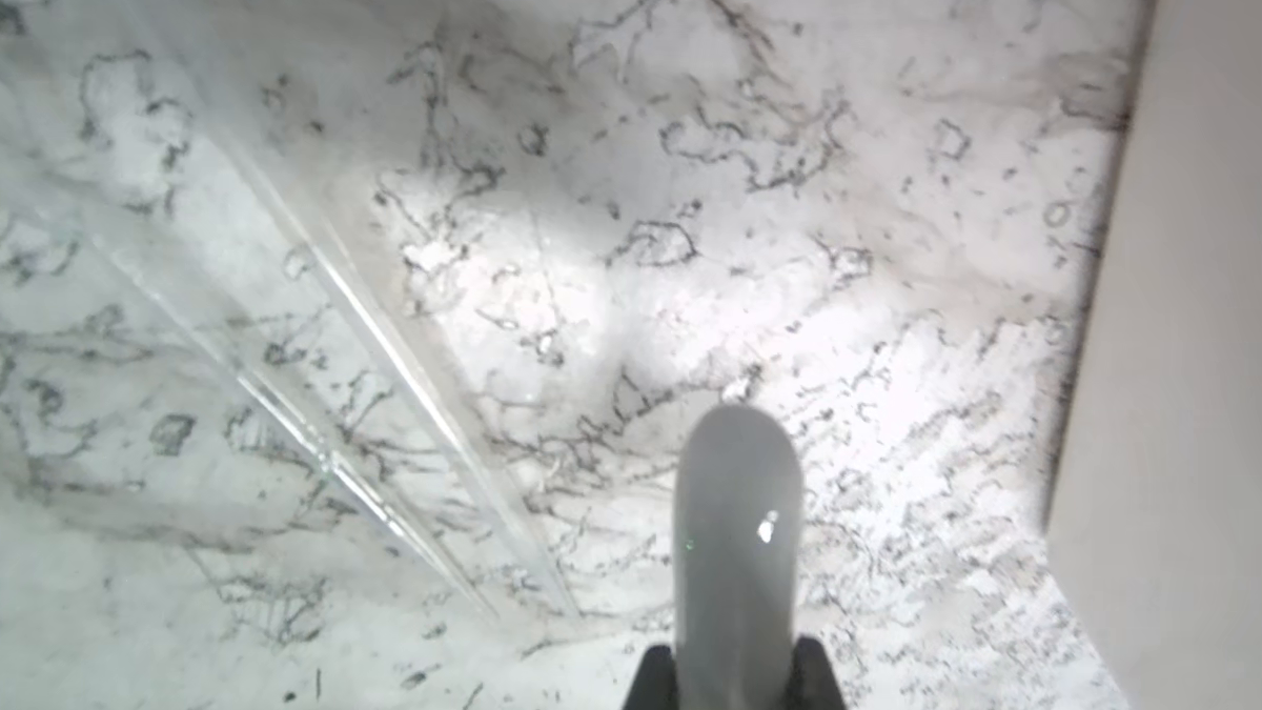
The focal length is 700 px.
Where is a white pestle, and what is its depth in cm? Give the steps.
Location: (755, 601)
Edges: (675, 650), (791, 654)
Apparent size = √((791 - 675)² + (654 - 650)²) = 116 px
Actual size ≈ 1.3 cm
Depth = focal length · actual size / apparent size = 700 · 1.3 / 116 = 7.8 cm
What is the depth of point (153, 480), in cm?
12.6
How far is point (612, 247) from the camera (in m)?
0.125
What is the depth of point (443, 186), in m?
0.113
